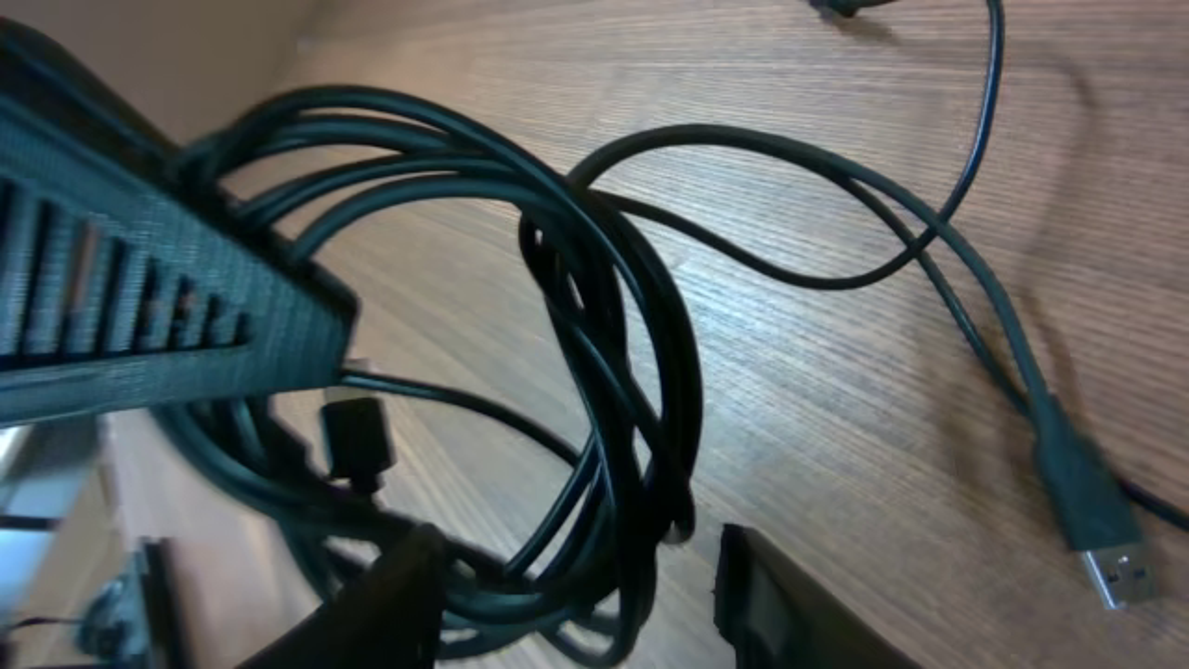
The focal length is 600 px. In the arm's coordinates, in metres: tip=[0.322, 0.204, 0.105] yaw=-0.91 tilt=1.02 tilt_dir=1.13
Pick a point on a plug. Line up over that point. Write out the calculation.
Plug: pixel (1091, 508)
Going straight down, the gripper lands at: (616, 558)
Error right in the image ≈ 0.069 m
Error up in the image ≈ 0.014 m
Image right, in the arm's axes = (cos(yaw), sin(yaw)) = (cos(-0.91), sin(-0.91)) = (0.614, -0.790)
Image up, in the arm's axes = (-sin(yaw), cos(yaw)) = (0.790, 0.614)
Move = error right * image right + error up * image up = 0.069 * (0.614, -0.790) + 0.014 * (0.790, 0.614) = (0.053, -0.046) m
New position = tip + move = (0.322, 0.204) + (0.053, -0.046) = (0.375, 0.158) m
Length of the move = sqrt(0.053^2 + (-0.046)^2) = 0.070 m
Lined up already (within 0.02 m)? 0.070 >= 0.02, so no
